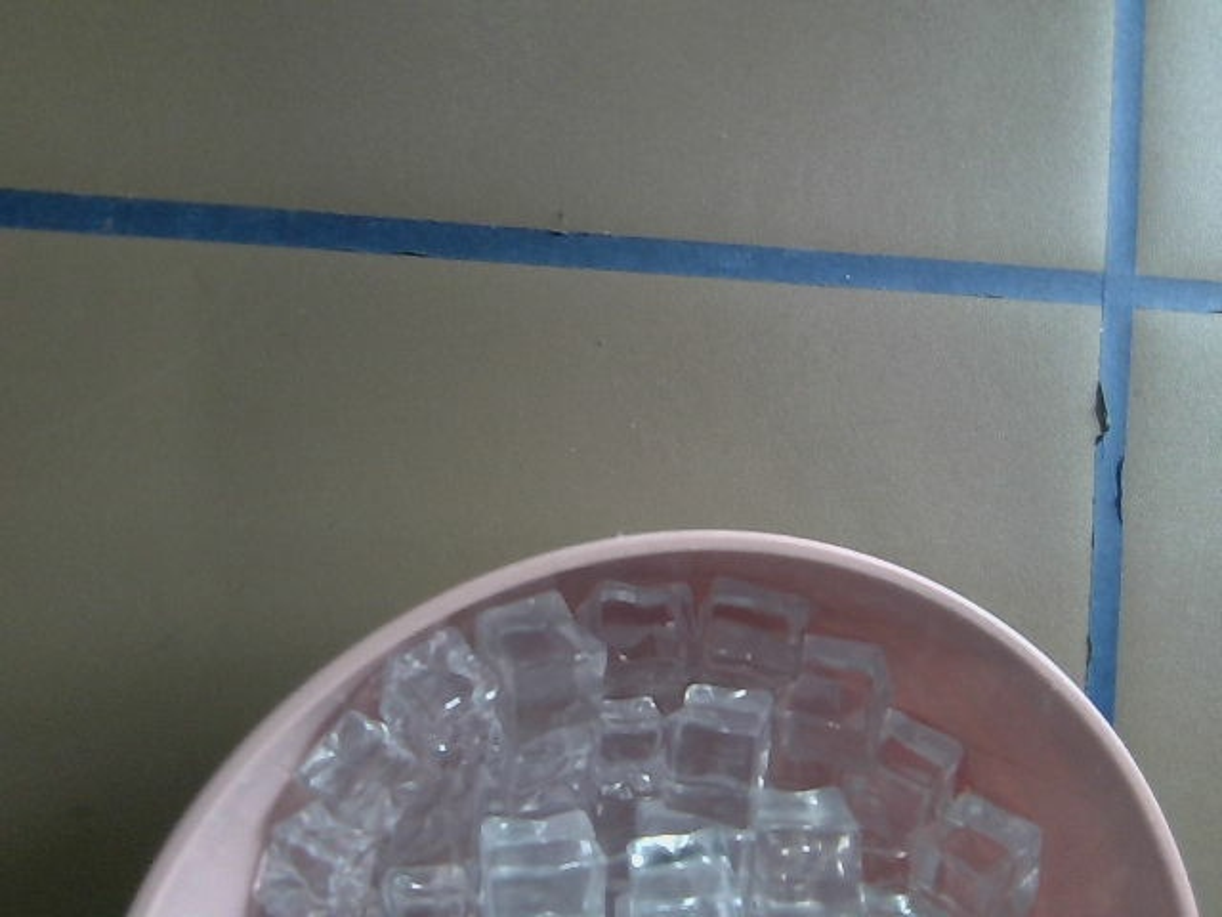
Input: Could a parallel gripper set to 2 inches close around the ice at x=753, y=625?
(A) Yes (B) No
Output: A
Input: how far away is the ice at x=753, y=625 from the camera in this shot
(A) 6 inches (B) 8 inches (C) 12 inches (D) 17 inches
Output: B
